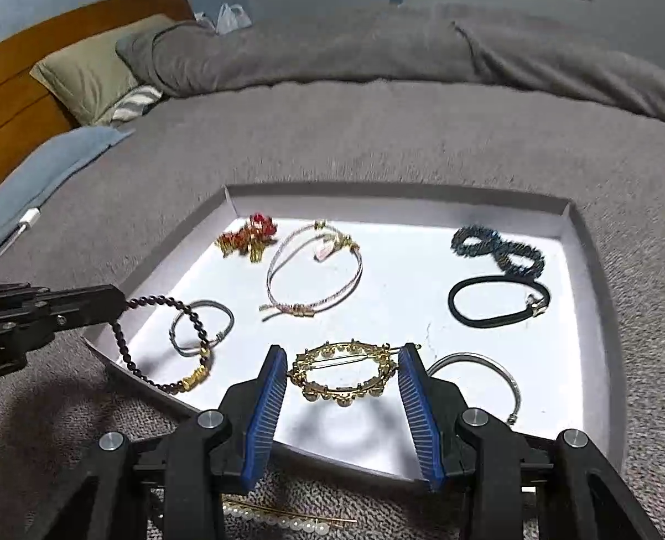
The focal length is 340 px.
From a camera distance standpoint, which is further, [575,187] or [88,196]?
[88,196]

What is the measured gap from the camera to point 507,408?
13.5cm

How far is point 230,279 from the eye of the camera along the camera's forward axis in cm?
24.9

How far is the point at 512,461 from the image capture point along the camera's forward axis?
0.193 feet

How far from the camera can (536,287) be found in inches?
7.08

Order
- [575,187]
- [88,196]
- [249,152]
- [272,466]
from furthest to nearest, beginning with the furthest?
[88,196] > [249,152] > [575,187] > [272,466]

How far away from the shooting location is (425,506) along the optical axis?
0.112 meters

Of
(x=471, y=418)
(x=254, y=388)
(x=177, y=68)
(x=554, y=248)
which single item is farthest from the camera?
(x=177, y=68)

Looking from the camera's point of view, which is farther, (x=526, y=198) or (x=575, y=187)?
(x=575, y=187)

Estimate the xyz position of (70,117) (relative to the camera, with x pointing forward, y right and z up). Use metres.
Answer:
(0.860, -0.946, 0.550)

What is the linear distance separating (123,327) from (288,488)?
0.537 feet

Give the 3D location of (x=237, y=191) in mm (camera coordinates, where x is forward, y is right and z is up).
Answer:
(297, -87, 72)

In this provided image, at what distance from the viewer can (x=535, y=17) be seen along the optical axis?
0.781 m

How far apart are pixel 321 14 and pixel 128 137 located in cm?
86.1

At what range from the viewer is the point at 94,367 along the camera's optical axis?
20.0 cm

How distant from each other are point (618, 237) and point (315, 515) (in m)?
0.282

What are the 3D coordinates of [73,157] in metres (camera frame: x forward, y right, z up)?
(0.618, -0.634, 0.274)

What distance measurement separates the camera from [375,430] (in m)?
0.145

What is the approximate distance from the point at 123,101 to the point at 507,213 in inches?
45.63

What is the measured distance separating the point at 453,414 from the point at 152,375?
188 mm

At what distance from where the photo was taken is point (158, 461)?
0.215 feet

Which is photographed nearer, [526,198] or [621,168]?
[526,198]

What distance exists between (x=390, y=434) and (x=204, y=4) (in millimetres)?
2242
